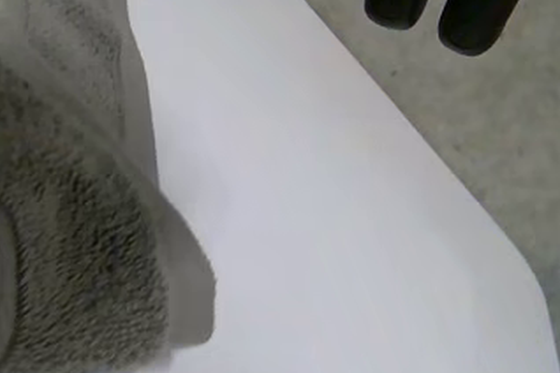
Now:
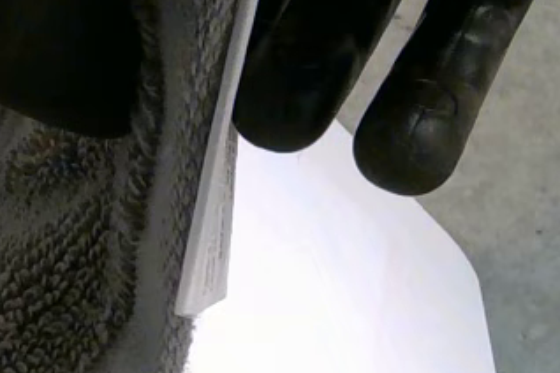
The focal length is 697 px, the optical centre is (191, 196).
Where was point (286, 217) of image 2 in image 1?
[388, 269]
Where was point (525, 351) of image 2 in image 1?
out of view
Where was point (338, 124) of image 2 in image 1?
[413, 129]
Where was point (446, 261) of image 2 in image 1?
[517, 282]
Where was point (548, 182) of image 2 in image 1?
out of view
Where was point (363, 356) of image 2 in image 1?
out of view
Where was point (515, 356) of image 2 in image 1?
out of view
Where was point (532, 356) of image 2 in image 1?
out of view
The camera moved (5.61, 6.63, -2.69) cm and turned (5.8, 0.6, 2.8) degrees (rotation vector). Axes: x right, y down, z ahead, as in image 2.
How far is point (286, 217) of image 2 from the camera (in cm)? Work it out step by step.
In image 1: (388, 269)
Lens distortion: small
Corrected for the turn = (388, 269) rotated by (-5.8, -0.6, -2.8) degrees = (388, 331)
Shift in y = 331 - 217 = 114 px
Pixels from centre = 331 - 196 = 135 px
Depth = (focal length * move down - pixels from centre * move ahead) / shift = (697 * 6.63 - 135 * (-2.69)) / 114 = (4621.11 - (-363.15)) / 114 = 4984.26 / 114 = 43.7 cm
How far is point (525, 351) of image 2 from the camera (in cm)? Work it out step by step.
In image 1: out of view, so can't triangulate
Depth by eye ~ 73.8 cm
